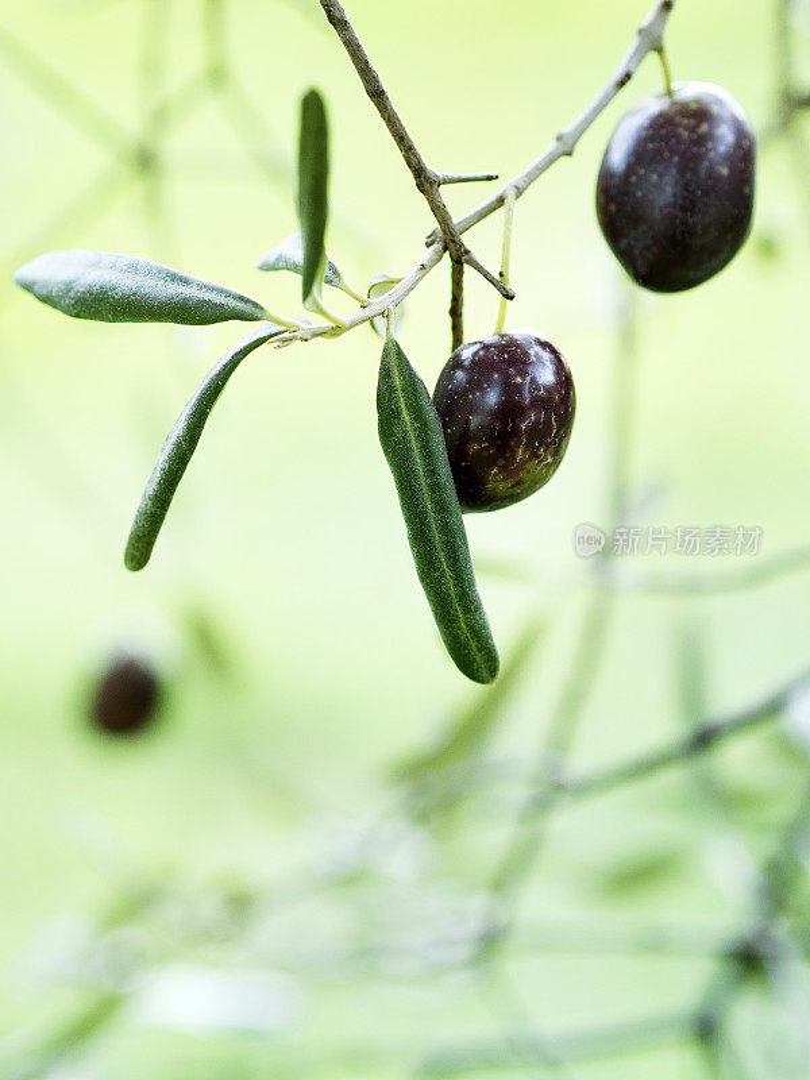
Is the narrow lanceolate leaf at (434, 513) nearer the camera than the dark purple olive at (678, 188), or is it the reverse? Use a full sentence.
The narrow lanceolate leaf at (434, 513) and the dark purple olive at (678, 188) differ in depth, and the closer of them is the narrow lanceolate leaf.
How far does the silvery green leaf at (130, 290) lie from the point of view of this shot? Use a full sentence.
From where the picture was taken, the silvery green leaf at (130, 290) is about 17.0 cm away.
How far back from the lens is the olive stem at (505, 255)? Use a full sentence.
By my estimate, the olive stem at (505, 255) is 17.5 cm from the camera.
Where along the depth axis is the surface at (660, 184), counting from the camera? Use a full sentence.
The surface at (660, 184) sits 19.5 cm from the camera.
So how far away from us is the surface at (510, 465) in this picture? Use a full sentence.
The camera is separated from the surface at (510, 465) by 17.6 cm.
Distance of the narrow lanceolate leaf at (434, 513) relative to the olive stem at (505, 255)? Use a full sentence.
Measured point to point, the olive stem at (505, 255) and the narrow lanceolate leaf at (434, 513) are 3.1 cm apart.
